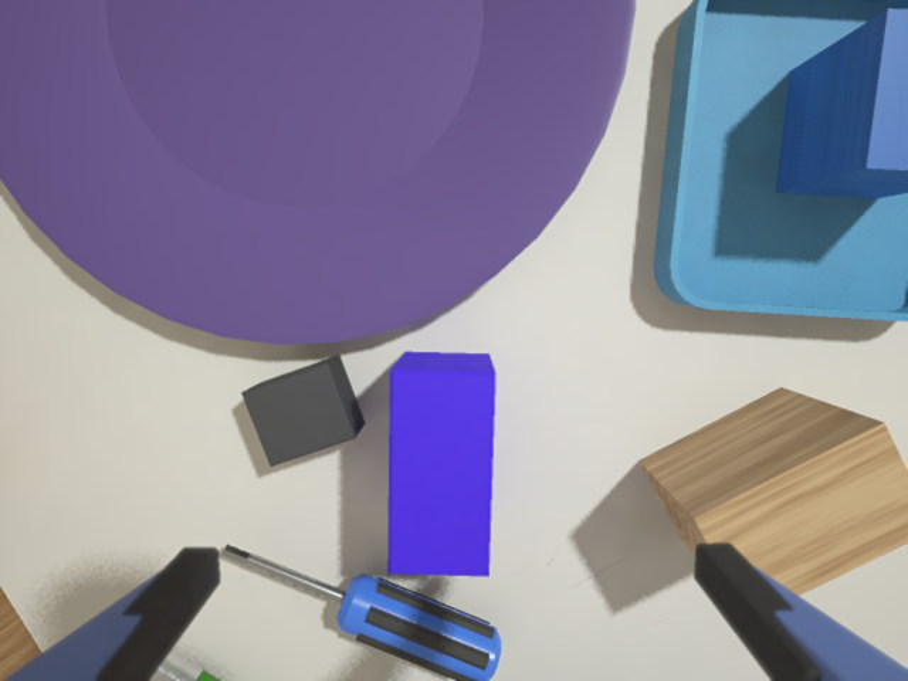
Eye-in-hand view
Compared with the jaws, is the block at (304, 410) on the left or the right?
=> left
Along the hand's own axes, what displacement gets it to the tray at (741, 169), in millimetres? Just the number. Count right and up and forward as positive.
=> [105, 94, 107]
Going 100 millimeters along the direction the fingers point: short of the block at (850, 115) still? Yes or no?
=> No
Distance from the end of the fingers to the plate at (302, 148), please. Report lengths in millimetres. Just the number.
=> 159
Is the block at (850, 115) positioned to the left or right of the gripper in this frame?
=> right
What is the two-direction offset between the gripper axis and the screwdriver at (400, 622), in millimetres? Just the number. Positive means right and up.
=> [-21, -73]
The block at (440, 464), the block at (788, 488): which is nearer to the fingertips?
=> block at (440, 464)
